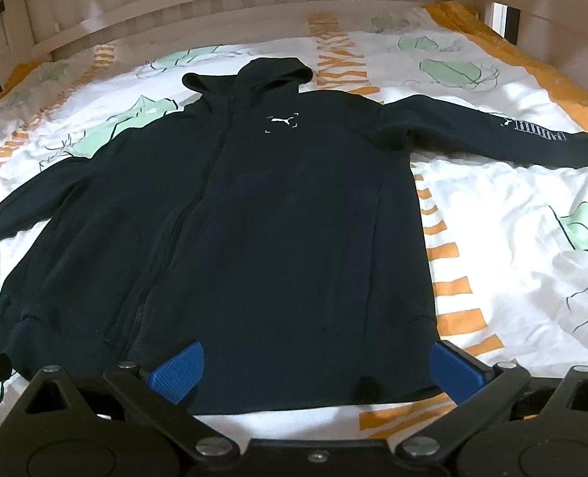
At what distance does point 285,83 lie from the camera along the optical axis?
1.795 ft

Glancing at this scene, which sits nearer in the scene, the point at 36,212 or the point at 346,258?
the point at 346,258

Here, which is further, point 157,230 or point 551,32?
point 551,32

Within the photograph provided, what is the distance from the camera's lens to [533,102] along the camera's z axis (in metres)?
0.445

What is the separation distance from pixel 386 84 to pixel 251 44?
0.500 meters

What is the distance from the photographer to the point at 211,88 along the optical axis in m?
0.549

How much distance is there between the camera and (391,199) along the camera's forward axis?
292 millimetres

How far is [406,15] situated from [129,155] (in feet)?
3.243

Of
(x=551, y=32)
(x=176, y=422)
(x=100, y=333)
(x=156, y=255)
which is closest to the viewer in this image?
(x=176, y=422)

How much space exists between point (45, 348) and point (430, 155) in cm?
40.8

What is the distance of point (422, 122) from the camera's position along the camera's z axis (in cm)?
34.1

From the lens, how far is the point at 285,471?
49mm

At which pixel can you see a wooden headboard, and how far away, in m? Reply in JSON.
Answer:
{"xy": [245, 7], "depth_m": 1.077}

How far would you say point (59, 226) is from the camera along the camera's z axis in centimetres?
34.6

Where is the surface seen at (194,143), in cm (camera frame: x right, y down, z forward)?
(-13.1, -12.6, 43.6)

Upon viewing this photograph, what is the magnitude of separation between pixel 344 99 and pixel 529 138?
10.05 inches

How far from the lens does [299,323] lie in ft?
0.694

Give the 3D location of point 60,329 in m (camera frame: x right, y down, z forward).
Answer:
(-0.185, 0.067, 0.224)
